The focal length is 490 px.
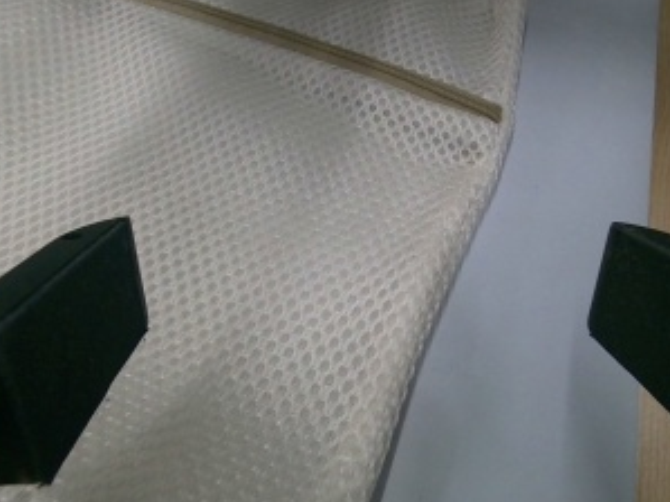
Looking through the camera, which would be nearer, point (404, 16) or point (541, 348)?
point (541, 348)

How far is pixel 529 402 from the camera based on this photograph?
12.4 cm

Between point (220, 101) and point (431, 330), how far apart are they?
0.103 meters

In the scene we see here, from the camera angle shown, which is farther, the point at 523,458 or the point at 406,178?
the point at 406,178

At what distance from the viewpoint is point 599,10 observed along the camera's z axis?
0.697 feet

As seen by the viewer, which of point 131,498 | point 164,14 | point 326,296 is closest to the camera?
point 131,498

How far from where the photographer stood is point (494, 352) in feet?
0.428

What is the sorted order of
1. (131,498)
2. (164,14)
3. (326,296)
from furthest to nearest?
1. (164,14)
2. (326,296)
3. (131,498)

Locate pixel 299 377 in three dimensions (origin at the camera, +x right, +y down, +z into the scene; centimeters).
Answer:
(-0.9, 3.1, 11.8)

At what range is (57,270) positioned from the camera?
0.231ft

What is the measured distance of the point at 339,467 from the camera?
105 mm

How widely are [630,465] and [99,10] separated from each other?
226mm

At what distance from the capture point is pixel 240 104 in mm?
165

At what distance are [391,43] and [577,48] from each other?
81 millimetres

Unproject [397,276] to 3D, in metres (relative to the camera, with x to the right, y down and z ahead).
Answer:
(0.017, 0.007, 0.132)

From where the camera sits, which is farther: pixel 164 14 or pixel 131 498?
pixel 164 14

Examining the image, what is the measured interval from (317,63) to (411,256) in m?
0.083

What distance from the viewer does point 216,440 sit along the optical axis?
0.107 m

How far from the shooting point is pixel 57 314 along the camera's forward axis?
0.069 m

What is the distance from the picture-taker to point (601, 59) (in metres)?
0.196

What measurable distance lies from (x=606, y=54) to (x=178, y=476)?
21.5 cm

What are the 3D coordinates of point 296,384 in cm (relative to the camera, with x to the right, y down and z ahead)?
(-0.9, 3.2, 11.7)

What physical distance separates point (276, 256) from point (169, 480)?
0.201ft
